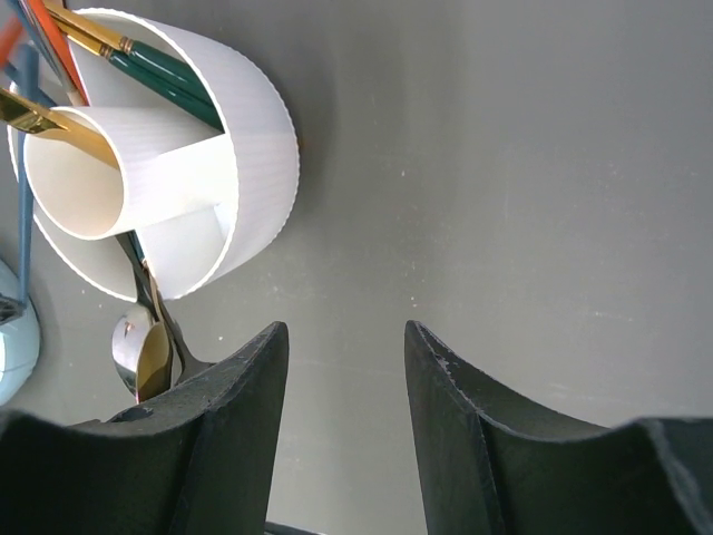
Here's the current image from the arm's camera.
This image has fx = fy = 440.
Query: How far is the surface at 313,412 from where the picture was taken? Report lengths in millimetres. Return JSON.
Result: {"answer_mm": 357}
Query: How far do you reckon the surface at 447,250 is from the surface at 658,215? Report lengths in millimetres. Return JSON.
Result: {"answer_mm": 118}
Query: So how far away from us is the surface at 658,215 in this picture? Report lengths in millimetres. Return JSON.
Result: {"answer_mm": 238}
Query: how far away is the surface at 193,161 from the camera in this shot
Report lengths in millimetres. Return JSON.
Result: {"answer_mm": 236}
Query: Check if the surface at 545,145 is closer to camera than the surface at 3,191. Return JSON.
Result: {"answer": true}
Query: Less than 150 millimetres between the lens and the surface at 557,424? Return JSON.
Result: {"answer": true}
Query: Let me know whether the surface at 447,250 is farther from the camera than 200 millimetres. Return JSON.
Result: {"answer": true}
Query: What's the length of the vector from the surface at 3,191 to the surface at 545,145? Report lengths in millimetres. Return JSON.
Result: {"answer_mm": 453}
